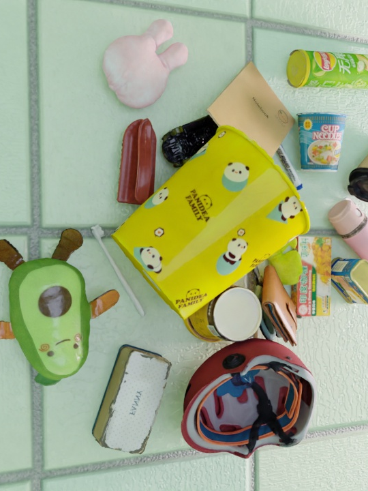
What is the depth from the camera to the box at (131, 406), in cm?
106.3
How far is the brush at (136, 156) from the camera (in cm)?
106.1
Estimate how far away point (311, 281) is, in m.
1.212
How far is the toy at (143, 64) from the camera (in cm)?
107.3
